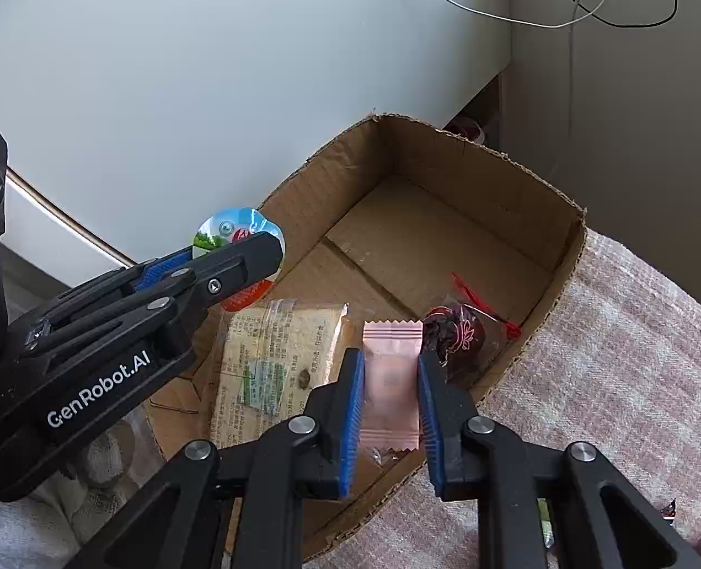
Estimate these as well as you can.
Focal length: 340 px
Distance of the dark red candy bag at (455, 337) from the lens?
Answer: I'd say 163 mm.
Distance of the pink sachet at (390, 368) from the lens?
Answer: I'd say 119 mm.
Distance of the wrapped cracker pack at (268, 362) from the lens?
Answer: I'd say 186 mm.
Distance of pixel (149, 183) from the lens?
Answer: I'd say 214 mm.
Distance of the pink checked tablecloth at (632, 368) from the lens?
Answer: I'd say 151 mm.
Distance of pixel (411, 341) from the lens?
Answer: I'd say 122 mm.
